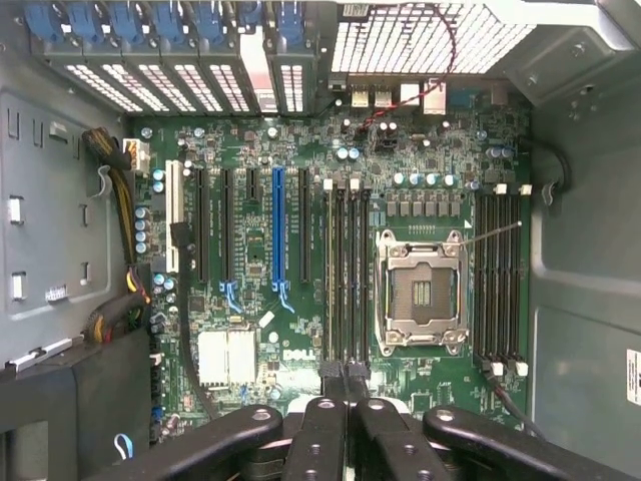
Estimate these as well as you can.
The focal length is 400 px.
Operator: Compute the depth of the spot at (572, 20) in camera coordinates. Use centimeters.
Robot: 18.7
Operator: Compute the depth of the spot at (343, 121) in camera coordinates. Use centimeters.
Robot: 31.0
Operator: Compute the depth of the spot at (238, 24) in camera coordinates. Use centimeters.
Robot: 20.3
